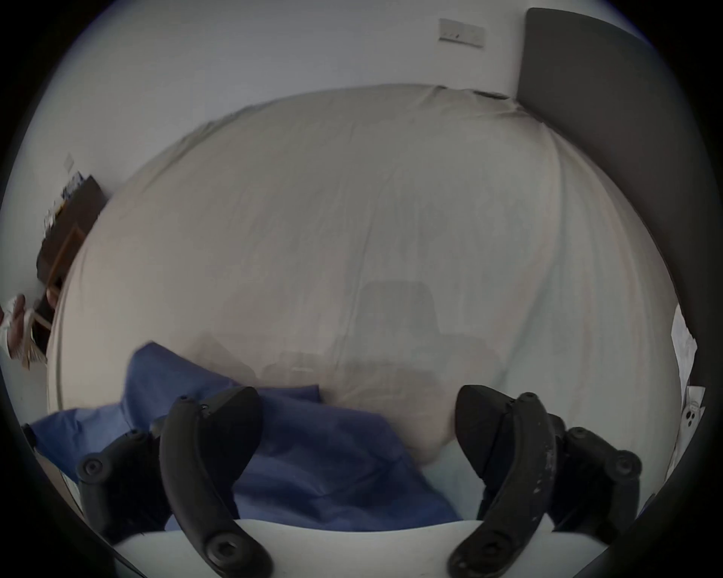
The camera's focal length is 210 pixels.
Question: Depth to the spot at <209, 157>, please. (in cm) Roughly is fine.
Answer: The distance from the camera to the spot at <209, 157> is 31 cm.

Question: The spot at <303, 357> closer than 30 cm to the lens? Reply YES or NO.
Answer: YES

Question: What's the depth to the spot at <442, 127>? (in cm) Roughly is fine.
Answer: The spot at <442, 127> sits 27 cm from the camera.

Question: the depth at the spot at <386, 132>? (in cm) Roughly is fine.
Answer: From the viewpoint of this photo, the spot at <386, 132> is 26 cm away.

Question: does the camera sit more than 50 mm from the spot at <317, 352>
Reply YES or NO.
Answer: YES

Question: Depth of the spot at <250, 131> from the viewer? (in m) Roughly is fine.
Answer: Seen from the camera, the spot at <250, 131> lies at a depth of 0.35 m.

